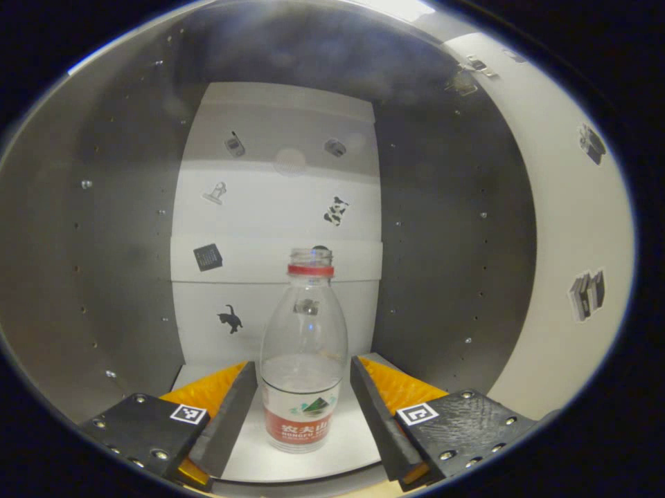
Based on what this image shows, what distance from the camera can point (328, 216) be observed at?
0.38 meters

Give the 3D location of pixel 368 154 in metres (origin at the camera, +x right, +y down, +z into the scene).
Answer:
(0.080, -0.220, 0.415)

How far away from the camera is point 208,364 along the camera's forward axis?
29.8 cm

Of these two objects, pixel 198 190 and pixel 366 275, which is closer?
pixel 198 190

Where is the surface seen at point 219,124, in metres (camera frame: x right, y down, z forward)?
(-0.194, -0.260, 0.303)

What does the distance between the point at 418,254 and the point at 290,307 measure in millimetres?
249

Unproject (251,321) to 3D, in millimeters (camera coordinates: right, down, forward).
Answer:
(-131, 137, 331)

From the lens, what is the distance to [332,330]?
13.5 centimetres

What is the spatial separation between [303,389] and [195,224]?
30.4 cm

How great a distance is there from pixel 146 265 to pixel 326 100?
0.48m

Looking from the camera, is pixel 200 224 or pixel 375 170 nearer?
pixel 200 224

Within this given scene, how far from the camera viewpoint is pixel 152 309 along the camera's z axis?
19.5 cm

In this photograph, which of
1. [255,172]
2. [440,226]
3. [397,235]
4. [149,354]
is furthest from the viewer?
[397,235]

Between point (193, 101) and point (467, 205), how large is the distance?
18.39 inches

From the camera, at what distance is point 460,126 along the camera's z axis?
0.705ft

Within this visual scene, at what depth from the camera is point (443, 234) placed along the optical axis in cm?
27.6

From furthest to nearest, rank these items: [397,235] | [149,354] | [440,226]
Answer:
[397,235] > [440,226] > [149,354]

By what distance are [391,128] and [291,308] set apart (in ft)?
1.36

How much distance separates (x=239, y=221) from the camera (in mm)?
323

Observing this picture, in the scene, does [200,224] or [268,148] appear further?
[268,148]

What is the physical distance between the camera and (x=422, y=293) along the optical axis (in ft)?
1.02

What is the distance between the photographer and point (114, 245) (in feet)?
0.39

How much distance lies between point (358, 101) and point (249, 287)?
515 mm
